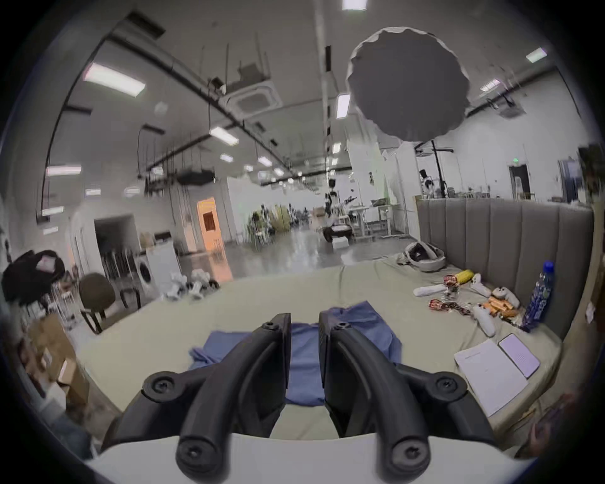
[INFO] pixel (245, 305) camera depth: 0.84 metres.
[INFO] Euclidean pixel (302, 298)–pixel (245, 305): 0.30 metres.
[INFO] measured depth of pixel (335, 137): 6.78 metres.
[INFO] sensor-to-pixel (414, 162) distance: 2.21 metres.
